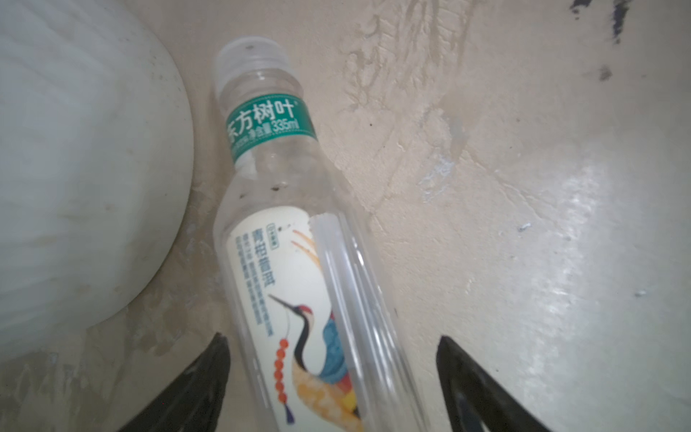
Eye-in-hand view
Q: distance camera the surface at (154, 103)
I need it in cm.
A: approx. 10.9 centimetres
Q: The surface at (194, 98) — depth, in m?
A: approx. 0.151 metres
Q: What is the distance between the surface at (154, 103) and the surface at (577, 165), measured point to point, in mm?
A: approx. 204 millimetres
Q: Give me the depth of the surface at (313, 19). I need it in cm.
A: approx. 14.3 centimetres
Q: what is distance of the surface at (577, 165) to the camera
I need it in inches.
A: approx. 4.8 inches
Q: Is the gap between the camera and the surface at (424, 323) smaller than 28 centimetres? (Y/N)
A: Y
